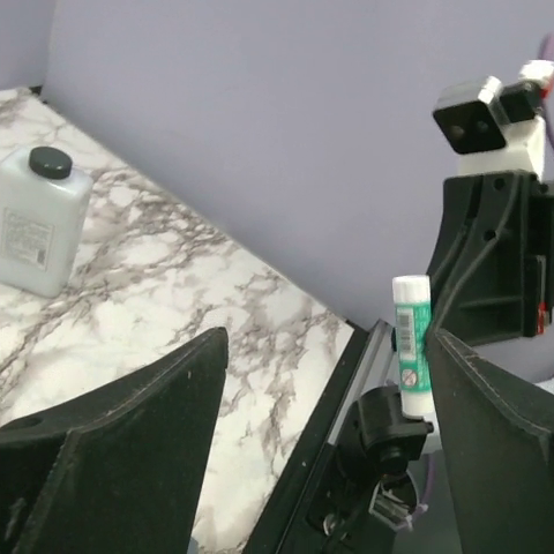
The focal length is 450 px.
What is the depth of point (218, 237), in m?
0.772
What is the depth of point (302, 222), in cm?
78.4
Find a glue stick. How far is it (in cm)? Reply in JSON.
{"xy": [410, 287], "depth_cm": 23.1}
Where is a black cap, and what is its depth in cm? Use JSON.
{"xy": [49, 162], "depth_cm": 43.1}
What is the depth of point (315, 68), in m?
0.662
